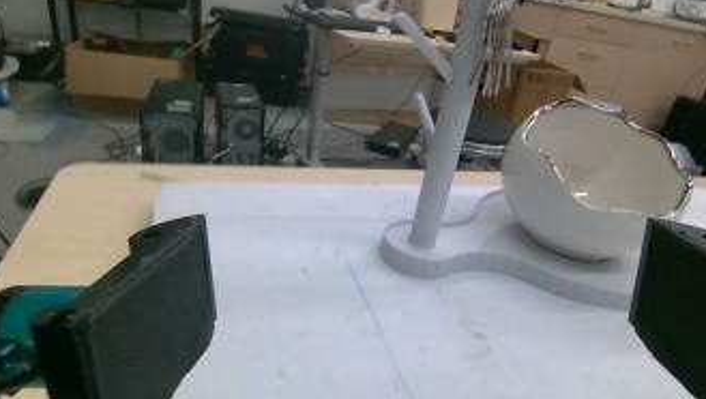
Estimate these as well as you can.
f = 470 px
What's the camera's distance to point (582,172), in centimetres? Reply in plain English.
Measured from the camera, point (582,172) is 40.2 centimetres away.
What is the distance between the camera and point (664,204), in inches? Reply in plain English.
The estimated depth of point (664,204) from the camera is 13.2 inches.
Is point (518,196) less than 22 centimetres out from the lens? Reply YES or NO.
NO
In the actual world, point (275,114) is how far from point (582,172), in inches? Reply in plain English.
A straight line from point (275,114) to point (582,172) would be 98.4 inches long.
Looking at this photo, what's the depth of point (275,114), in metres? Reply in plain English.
Looking through the camera, point (275,114) is about 2.768 metres away.
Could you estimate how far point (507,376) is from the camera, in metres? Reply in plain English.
Relative to the camera, point (507,376) sits at a depth of 0.248 metres.
